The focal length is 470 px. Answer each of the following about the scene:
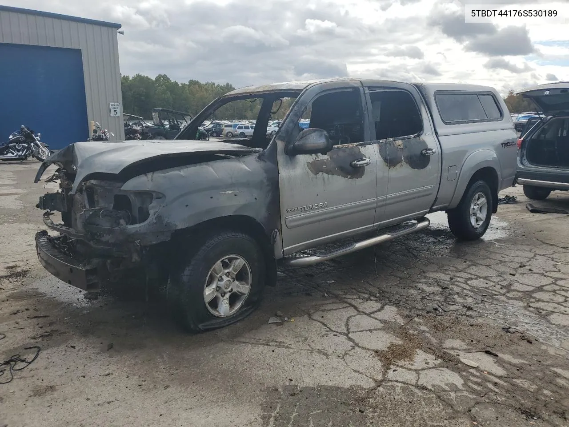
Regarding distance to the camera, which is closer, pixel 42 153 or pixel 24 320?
pixel 24 320

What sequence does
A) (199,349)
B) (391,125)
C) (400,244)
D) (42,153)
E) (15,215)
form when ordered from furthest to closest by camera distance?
1. (42,153)
2. (15,215)
3. (400,244)
4. (391,125)
5. (199,349)

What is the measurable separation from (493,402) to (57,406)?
2474 millimetres

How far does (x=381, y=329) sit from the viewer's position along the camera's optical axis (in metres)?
3.60

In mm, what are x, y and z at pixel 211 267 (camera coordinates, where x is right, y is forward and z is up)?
(-529, 3389, -394)

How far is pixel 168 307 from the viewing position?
132 inches

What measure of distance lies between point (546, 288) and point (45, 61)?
19.1m

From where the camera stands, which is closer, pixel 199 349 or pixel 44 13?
pixel 199 349

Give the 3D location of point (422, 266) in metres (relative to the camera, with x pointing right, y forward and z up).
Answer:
(1.51, 5.12, -0.58)

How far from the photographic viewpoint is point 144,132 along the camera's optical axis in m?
21.7

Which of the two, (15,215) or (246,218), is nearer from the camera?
(246,218)

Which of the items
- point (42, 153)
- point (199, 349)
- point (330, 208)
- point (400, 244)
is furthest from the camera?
point (42, 153)

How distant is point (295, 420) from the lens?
252cm

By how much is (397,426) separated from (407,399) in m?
0.27

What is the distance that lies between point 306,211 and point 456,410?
191cm

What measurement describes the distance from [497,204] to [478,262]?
1.45m

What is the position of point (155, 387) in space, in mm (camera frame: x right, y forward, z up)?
(-779, 2836, -1054)

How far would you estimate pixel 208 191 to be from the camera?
131 inches

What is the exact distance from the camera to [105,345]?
3.35m

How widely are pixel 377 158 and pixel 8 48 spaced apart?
17.8 m

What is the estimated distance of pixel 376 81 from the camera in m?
4.68

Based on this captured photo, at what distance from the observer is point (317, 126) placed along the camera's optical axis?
4.64 meters

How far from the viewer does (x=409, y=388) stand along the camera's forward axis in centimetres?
280
